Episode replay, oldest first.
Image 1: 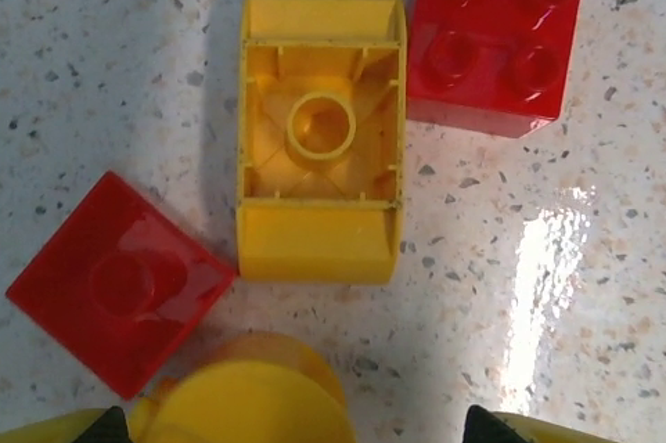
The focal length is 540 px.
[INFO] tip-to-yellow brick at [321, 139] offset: 0.5 centimetres to the right, 4.2 centimetres up, 3.8 centimetres forward.
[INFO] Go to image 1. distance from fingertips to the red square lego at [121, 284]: 4.4 centimetres.
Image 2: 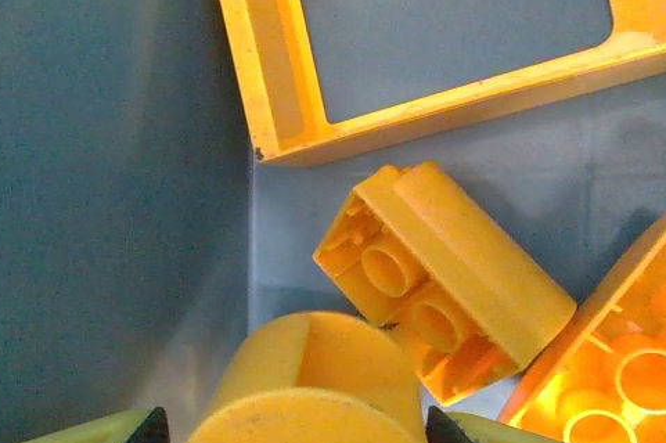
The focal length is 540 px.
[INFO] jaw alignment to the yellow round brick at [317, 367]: 0.3 centimetres to the right, 1.4 centimetres up.
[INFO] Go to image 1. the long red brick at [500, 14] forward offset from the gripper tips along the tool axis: 4.6 centimetres.
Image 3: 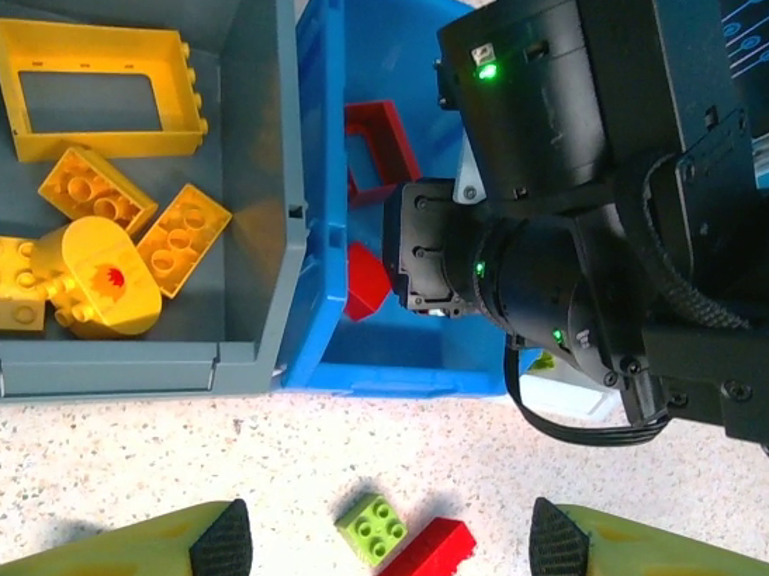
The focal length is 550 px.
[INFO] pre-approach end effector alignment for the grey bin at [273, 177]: 5.8 centimetres to the left, 1.8 centimetres up.
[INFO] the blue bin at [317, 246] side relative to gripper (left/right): Left.
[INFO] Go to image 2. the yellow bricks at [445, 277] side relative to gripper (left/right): Right.
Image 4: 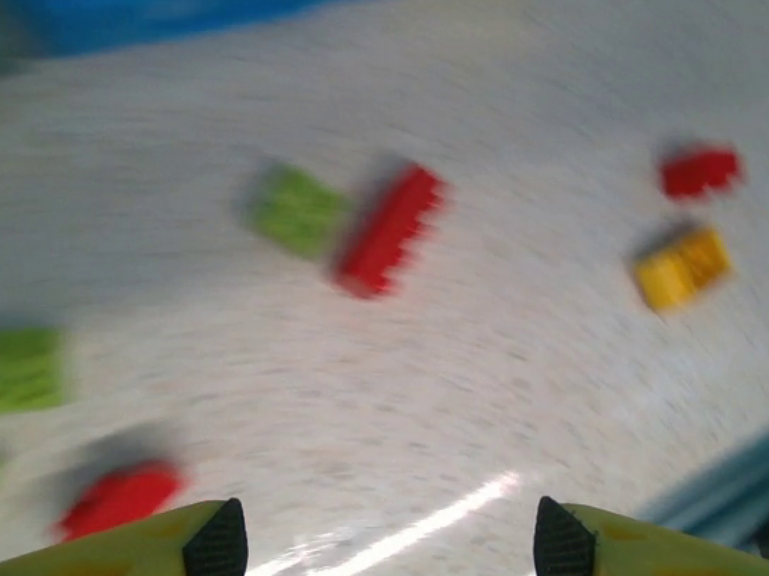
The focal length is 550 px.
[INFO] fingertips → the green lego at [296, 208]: 17.8 centimetres.
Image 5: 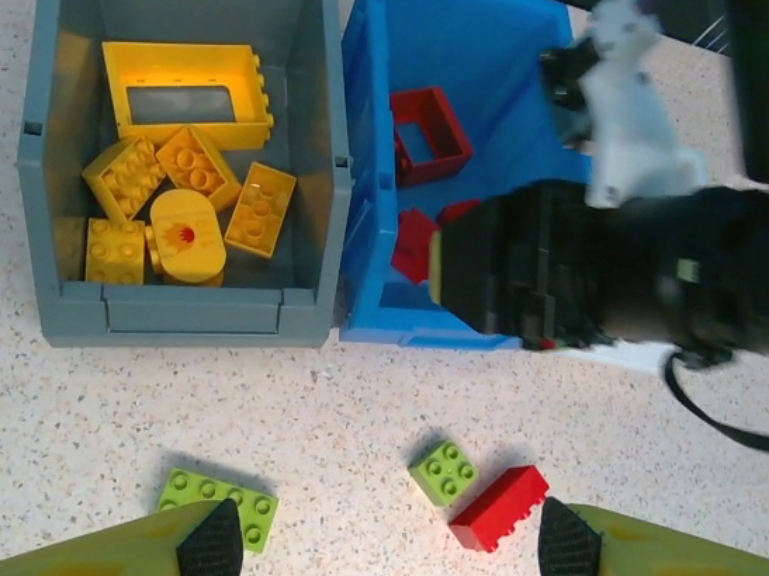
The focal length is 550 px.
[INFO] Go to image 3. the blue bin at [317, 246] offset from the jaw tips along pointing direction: 18.6 centimetres.
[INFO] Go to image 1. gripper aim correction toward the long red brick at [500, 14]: 3.9 centimetres to the right, 6.5 centimetres up.
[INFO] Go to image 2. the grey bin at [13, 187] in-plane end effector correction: 4.7 centimetres to the left, 4.1 centimetres up.
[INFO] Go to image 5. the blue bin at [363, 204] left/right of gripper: Left.
